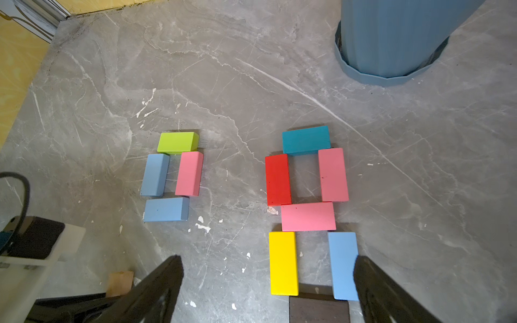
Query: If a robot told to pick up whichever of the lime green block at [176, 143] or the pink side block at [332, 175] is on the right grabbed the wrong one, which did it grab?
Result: The lime green block
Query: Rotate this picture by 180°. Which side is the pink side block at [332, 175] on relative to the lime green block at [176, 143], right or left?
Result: Left
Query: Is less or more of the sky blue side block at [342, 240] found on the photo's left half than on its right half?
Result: Less
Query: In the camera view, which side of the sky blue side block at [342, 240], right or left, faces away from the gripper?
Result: Right
